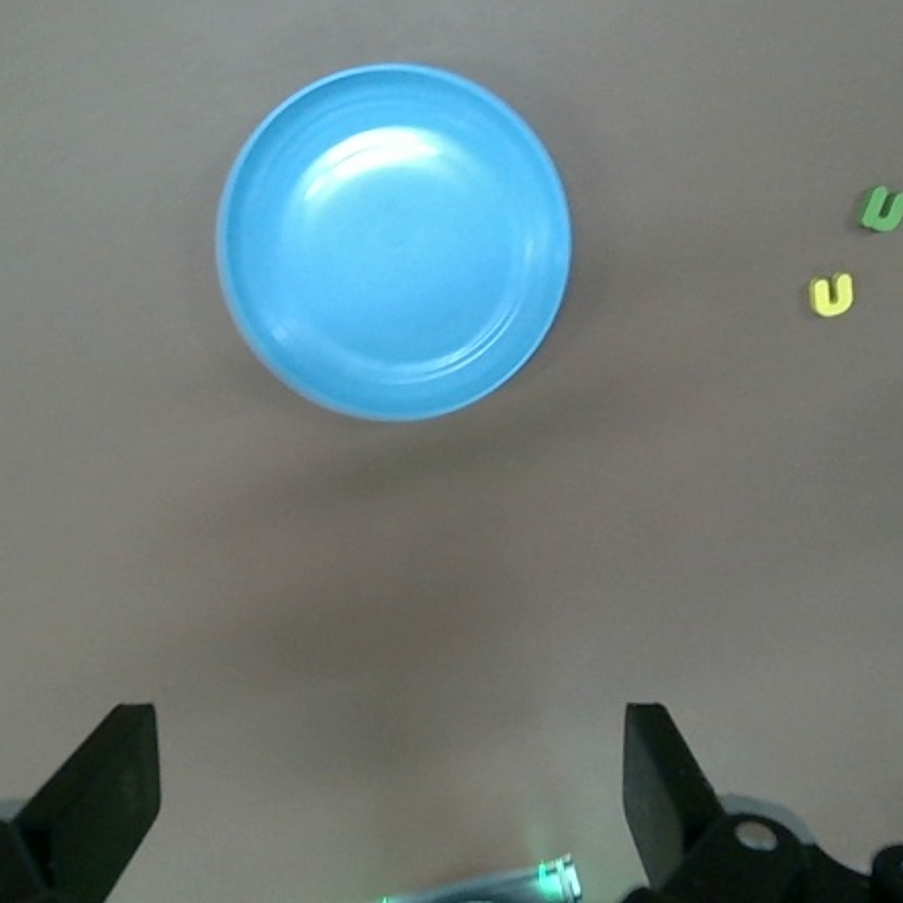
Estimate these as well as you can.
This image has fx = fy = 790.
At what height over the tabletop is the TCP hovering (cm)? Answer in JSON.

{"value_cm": 34.3}

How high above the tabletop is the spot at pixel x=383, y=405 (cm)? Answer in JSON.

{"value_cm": 1.9}

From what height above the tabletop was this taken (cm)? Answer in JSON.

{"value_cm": 47.9}

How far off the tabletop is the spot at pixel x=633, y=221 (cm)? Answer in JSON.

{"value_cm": 0.0}

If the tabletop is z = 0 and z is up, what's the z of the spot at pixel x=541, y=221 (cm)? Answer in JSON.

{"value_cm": 1.5}

